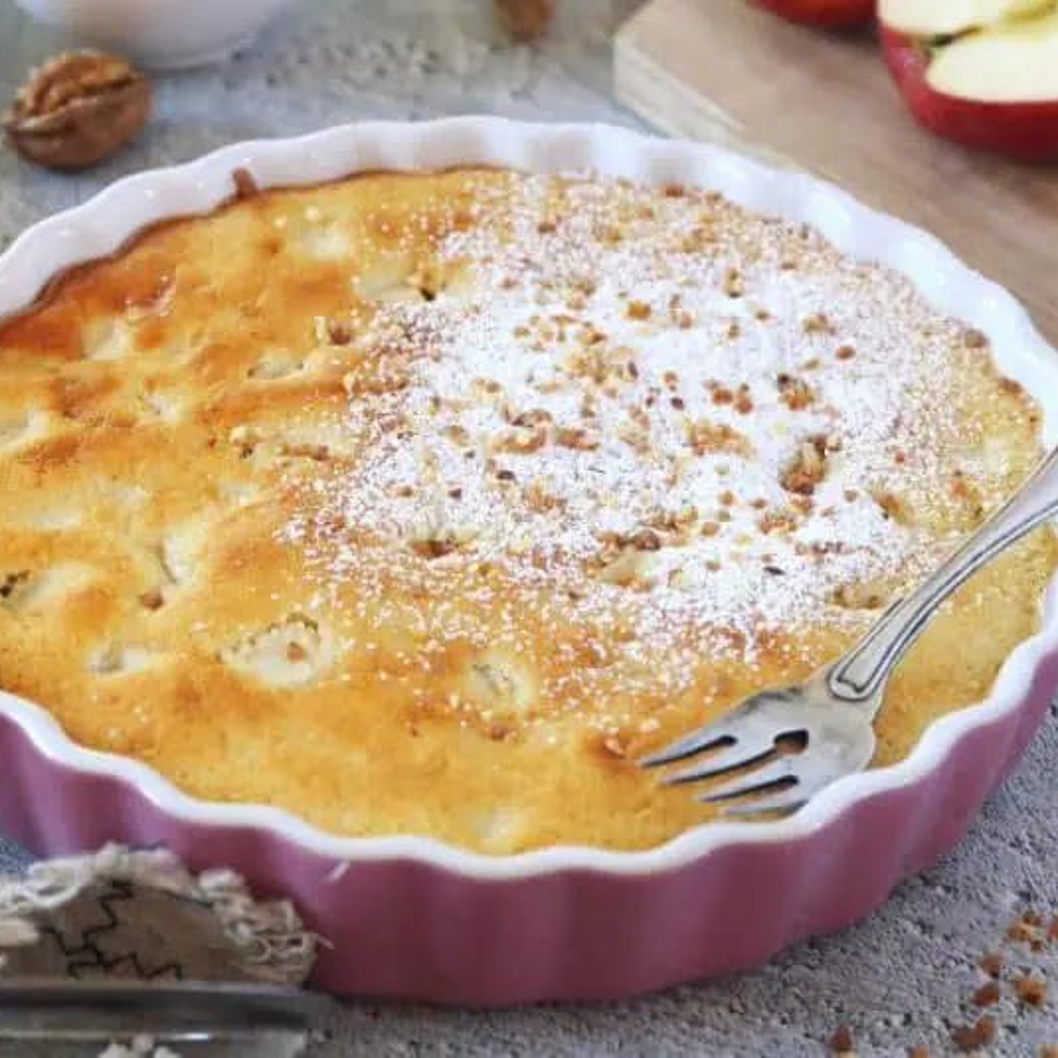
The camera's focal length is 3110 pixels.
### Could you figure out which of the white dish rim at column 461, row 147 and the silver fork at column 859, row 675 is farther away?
the white dish rim

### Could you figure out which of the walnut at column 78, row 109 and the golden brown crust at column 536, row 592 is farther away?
the walnut

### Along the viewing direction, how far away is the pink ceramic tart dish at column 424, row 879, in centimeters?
about 60.8 centimeters

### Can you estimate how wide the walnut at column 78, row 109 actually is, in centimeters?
about 3.2 centimeters

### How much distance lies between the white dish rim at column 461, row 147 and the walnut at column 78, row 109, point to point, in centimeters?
about 11.8 centimeters

